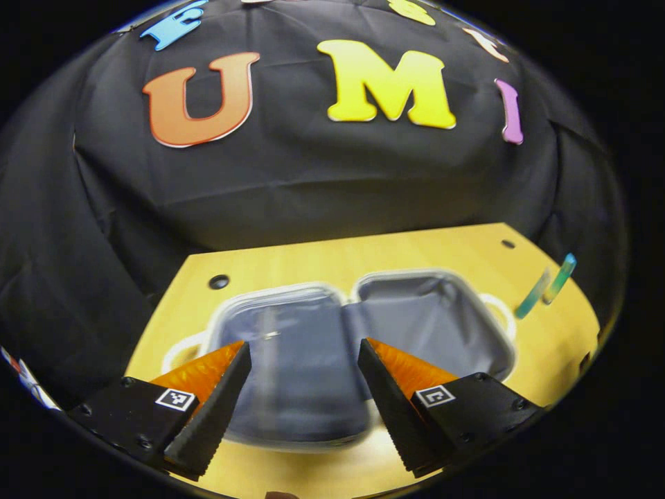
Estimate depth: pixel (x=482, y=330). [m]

0.26 meters

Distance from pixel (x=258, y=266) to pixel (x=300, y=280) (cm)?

12 centimeters

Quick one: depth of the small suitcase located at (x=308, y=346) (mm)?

255 millimeters

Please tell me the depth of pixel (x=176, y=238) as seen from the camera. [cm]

48 centimeters

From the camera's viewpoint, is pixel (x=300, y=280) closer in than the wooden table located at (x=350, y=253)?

yep

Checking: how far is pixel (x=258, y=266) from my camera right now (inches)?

19 inches

